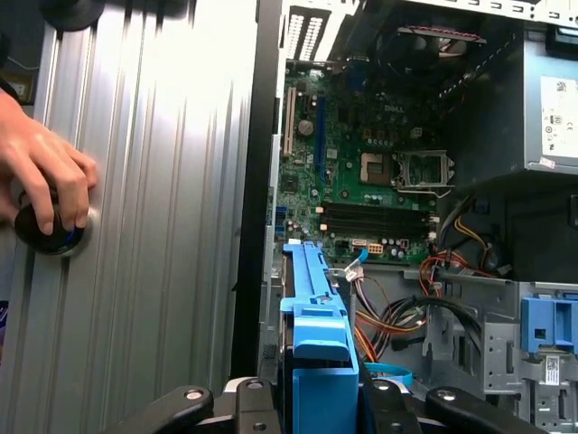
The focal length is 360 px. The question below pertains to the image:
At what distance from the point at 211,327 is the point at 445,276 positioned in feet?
0.955

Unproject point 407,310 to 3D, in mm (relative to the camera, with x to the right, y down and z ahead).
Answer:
(140, 105, 421)

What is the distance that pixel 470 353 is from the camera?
0.433m

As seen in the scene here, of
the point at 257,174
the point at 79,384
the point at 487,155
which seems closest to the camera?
the point at 257,174

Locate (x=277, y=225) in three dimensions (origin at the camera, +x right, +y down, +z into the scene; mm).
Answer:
(-14, 5, 438)

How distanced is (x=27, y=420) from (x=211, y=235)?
0.961ft

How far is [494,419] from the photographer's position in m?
0.093

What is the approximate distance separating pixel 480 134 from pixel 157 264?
0.409 meters

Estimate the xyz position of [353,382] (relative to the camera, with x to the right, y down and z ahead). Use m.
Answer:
(0.020, 0.050, 0.111)

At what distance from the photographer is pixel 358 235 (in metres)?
0.451

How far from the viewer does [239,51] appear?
474 mm

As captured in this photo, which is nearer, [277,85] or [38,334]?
[277,85]

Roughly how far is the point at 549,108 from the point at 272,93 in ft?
0.887

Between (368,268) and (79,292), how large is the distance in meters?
0.356

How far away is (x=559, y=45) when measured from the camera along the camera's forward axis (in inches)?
13.50

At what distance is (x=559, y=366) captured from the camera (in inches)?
12.44

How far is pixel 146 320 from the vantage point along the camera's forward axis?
43.0 centimetres

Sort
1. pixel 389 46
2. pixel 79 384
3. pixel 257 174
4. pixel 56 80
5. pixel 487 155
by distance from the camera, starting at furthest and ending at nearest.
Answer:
pixel 56 80 > pixel 79 384 > pixel 487 155 > pixel 389 46 > pixel 257 174

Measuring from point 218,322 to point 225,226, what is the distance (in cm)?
11.9

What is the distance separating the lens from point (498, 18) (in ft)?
1.093

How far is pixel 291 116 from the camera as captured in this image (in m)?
0.448

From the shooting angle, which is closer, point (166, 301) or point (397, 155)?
point (166, 301)

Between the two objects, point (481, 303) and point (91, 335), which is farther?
point (91, 335)
